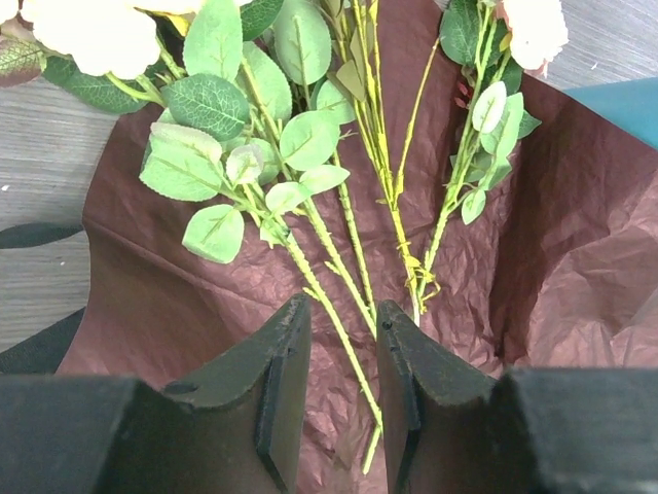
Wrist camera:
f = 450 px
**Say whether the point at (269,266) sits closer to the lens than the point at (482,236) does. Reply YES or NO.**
YES

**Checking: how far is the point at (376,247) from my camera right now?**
33.9 centimeters

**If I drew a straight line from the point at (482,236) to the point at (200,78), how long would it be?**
27.4 centimeters

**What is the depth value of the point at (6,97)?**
22.2 centimeters

